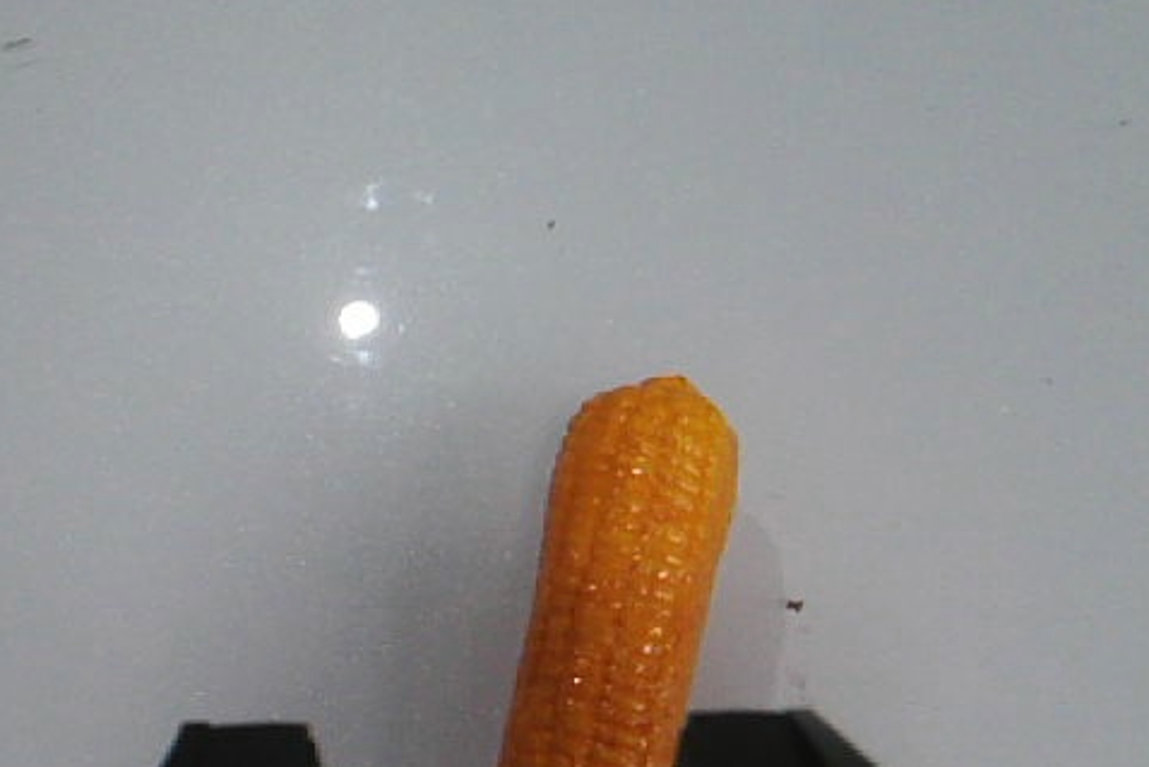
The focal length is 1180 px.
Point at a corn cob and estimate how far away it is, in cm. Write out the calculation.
Position in the image: (640, 501)
Endpoints: (522, 655), (692, 687)
Apparent size = sqrt((692 - 522)^2 + (687 - 655)^2) = 173 px
Actual size ≈ 3.8 cm
Distance from the camera = focal length * actual size / apparent size = 1180 * 3.8 / 173 = 25.9 cm
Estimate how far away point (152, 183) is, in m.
0.377
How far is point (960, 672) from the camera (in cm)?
29.2
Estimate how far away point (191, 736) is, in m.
0.106
